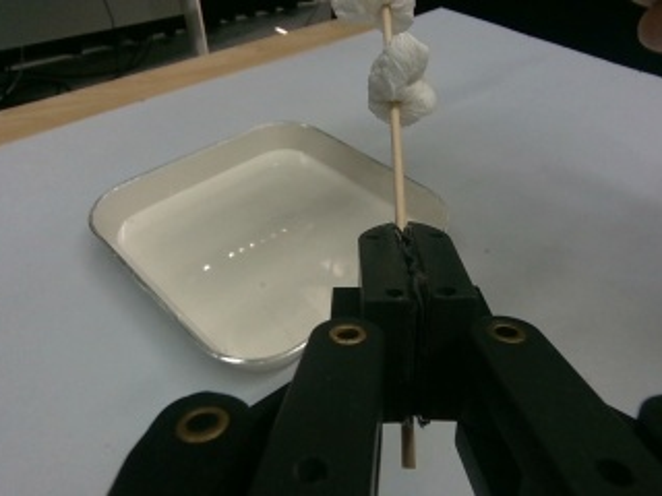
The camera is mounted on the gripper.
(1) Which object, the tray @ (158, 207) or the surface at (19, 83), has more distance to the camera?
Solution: surface at (19, 83)
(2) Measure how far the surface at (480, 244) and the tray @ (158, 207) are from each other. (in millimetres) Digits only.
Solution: 188
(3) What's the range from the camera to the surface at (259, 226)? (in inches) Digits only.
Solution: 10.1
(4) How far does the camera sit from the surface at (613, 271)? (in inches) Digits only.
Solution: 9.4
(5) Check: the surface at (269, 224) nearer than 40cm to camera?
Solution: yes
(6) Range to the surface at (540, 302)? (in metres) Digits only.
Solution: 0.221
